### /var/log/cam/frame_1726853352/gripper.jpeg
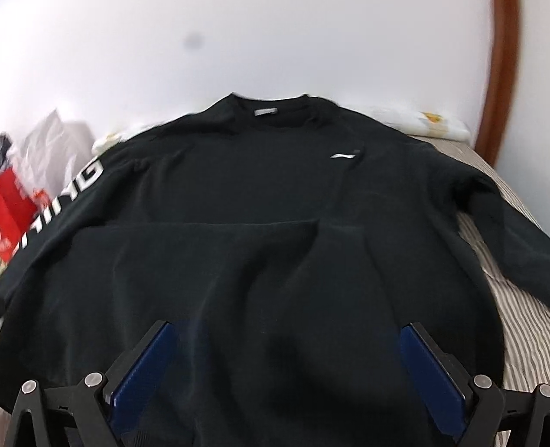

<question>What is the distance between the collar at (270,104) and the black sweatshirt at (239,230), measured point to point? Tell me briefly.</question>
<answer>roughly 36 centimetres</answer>
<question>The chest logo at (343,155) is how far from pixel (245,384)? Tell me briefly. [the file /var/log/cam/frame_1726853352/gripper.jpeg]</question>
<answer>About 37 centimetres, straight-line.</answer>
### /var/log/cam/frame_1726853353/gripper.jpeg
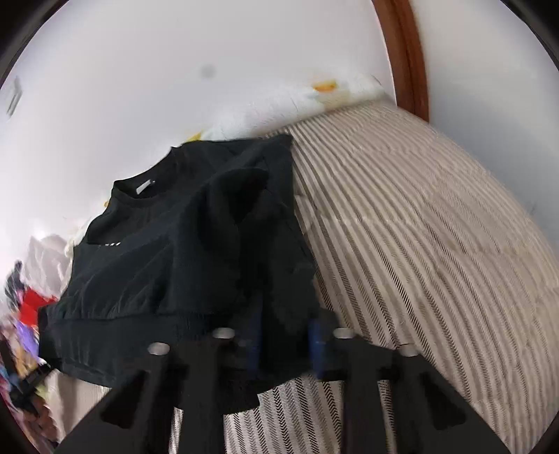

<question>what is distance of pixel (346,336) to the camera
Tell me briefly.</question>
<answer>Around 8 centimetres.</answer>
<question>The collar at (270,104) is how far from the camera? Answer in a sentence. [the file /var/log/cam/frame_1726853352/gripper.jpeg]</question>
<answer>That's 51 centimetres.</answer>
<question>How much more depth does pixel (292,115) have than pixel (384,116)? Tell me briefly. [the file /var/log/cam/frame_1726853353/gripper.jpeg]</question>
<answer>About 4 centimetres.</answer>
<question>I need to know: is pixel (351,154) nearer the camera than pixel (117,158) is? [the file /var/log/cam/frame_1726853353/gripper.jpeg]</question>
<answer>yes</answer>
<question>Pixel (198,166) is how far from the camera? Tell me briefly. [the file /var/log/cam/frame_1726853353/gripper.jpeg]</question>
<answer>About 30 centimetres from the camera.</answer>
